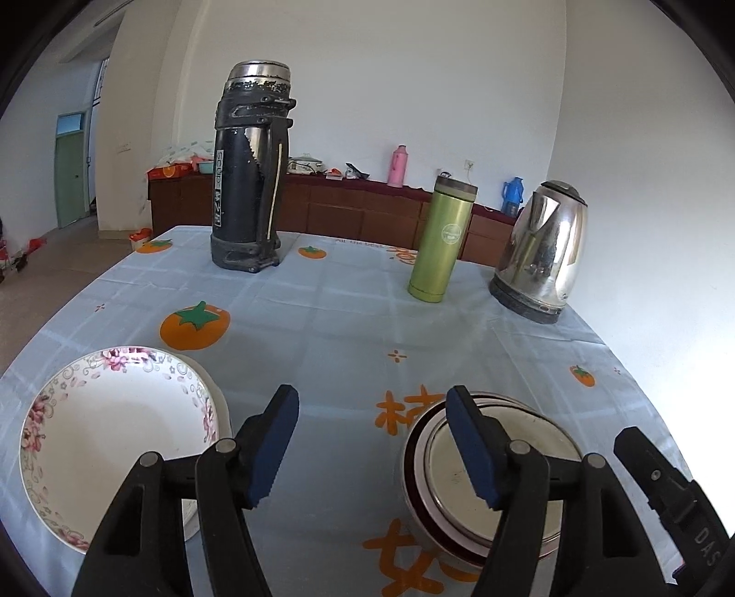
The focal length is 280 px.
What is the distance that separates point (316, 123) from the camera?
1932 millimetres

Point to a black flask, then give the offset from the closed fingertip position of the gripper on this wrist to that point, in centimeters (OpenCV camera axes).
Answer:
(250, 174), offset (-16.9, -23.5, 20.6)

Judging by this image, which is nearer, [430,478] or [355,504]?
[430,478]

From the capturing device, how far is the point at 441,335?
35.2 cm

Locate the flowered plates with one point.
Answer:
(110, 441)

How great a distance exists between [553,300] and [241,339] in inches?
19.28

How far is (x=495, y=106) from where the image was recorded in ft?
5.787

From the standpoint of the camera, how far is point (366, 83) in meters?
1.738

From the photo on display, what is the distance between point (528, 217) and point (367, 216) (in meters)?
1.726

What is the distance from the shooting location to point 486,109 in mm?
1791

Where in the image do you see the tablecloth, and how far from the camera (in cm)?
(348,321), 34.1 cm

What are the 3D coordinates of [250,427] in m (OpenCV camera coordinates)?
(-0.041, 0.038, 0.084)

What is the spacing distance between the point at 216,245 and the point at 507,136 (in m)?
2.564

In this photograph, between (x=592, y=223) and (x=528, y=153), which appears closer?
(x=592, y=223)

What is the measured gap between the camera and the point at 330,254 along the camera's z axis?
1.703ft

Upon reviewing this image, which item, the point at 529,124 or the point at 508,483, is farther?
the point at 529,124

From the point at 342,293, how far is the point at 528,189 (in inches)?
101.83

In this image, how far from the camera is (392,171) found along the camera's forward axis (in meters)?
2.049

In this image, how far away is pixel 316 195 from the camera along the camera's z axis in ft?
6.301

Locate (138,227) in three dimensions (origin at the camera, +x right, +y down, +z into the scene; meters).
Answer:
(-2.455, -0.948, 2.124)
